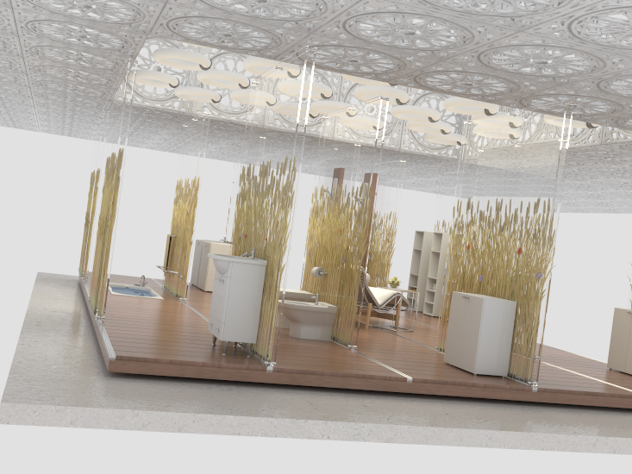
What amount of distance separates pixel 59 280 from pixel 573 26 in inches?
382

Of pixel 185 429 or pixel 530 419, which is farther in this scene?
pixel 530 419

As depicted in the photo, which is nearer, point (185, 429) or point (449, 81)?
point (185, 429)

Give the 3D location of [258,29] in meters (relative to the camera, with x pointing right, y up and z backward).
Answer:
(-0.50, 1.78, -6.55)

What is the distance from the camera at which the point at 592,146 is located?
1054 centimetres

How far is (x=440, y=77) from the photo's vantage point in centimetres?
754

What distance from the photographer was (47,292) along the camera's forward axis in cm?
1070

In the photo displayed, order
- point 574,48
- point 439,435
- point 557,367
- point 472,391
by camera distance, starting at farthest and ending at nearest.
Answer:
point 557,367
point 472,391
point 574,48
point 439,435

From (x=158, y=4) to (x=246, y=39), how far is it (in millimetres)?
984

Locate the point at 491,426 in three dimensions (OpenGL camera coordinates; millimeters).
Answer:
(1332, -1435, -5857)

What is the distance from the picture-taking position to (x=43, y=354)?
6238mm

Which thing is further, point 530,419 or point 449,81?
point 449,81

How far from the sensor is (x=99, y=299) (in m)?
7.79

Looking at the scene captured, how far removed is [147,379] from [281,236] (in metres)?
1.53

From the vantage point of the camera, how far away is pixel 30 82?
10886mm

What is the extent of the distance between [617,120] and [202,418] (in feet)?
19.4

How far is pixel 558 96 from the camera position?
7.70 meters

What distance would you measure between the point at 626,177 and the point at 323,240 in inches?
266

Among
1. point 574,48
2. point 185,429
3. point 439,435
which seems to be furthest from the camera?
point 574,48

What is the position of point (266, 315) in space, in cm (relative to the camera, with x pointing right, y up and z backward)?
(-40, -65, -626)

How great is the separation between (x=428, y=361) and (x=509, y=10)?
370 centimetres

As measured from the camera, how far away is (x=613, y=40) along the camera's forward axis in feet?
18.6

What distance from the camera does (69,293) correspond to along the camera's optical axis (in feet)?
35.9
